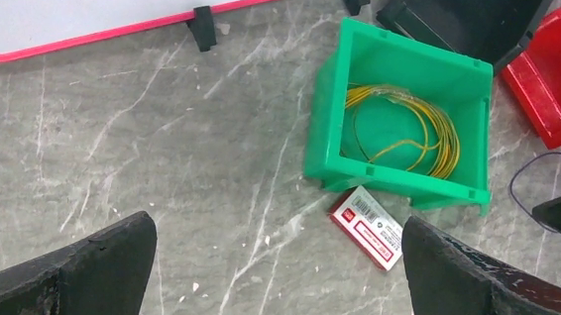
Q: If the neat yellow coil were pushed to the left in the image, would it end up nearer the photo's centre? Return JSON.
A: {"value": "yes"}
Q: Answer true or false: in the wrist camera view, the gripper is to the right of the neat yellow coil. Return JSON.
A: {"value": "false"}
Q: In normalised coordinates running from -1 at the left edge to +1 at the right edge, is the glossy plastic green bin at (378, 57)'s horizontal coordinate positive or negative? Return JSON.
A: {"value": "positive"}
